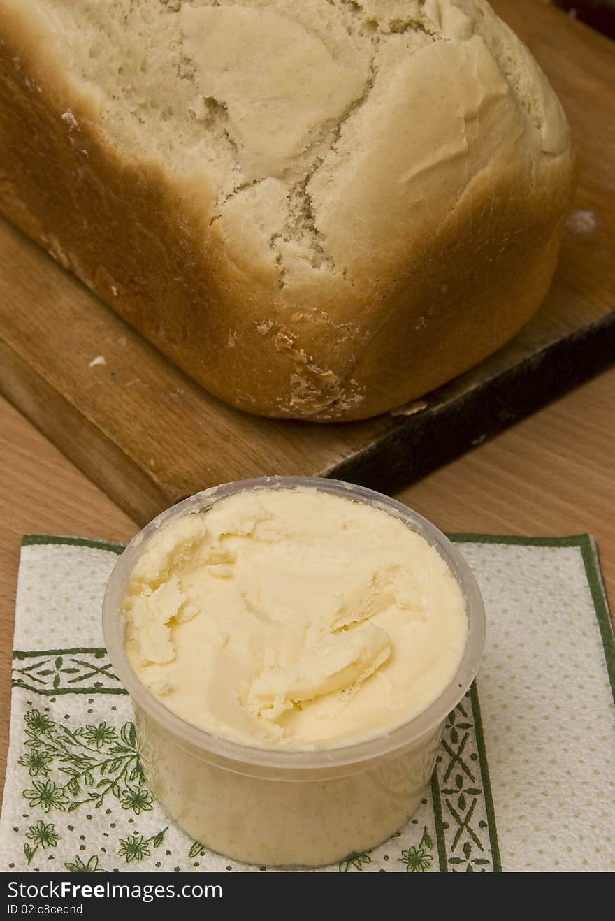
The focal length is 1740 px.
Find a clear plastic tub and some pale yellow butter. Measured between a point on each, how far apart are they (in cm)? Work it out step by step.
Clear plastic tub: pixel (287, 780), depth ≈ 42.6 cm
Pale yellow butter: pixel (293, 620), depth ≈ 45.1 cm
Gap in the image plane ≈ 3.7 cm
Depth gap = 45.1 - 42.6 = 2.5 cm
Straight-line distance = √(gap in the image plane² + depth gap²) = √(3.7² + 2.5²) = 4.5 cm
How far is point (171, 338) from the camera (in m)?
0.574
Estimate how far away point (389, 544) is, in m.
0.472
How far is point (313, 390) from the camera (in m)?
0.539
